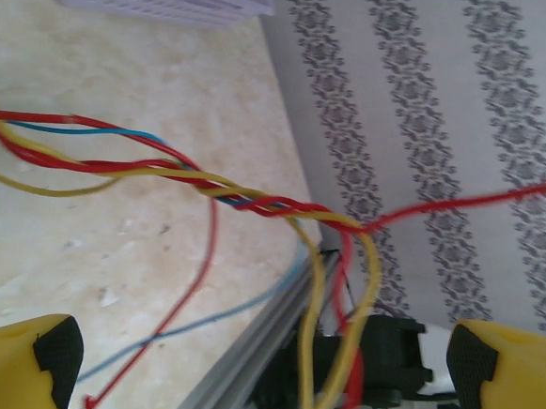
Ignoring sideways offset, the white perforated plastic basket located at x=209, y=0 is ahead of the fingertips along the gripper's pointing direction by 0.30 metres.
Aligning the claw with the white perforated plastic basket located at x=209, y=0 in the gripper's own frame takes 0.05 metres to the left and 0.09 metres up.
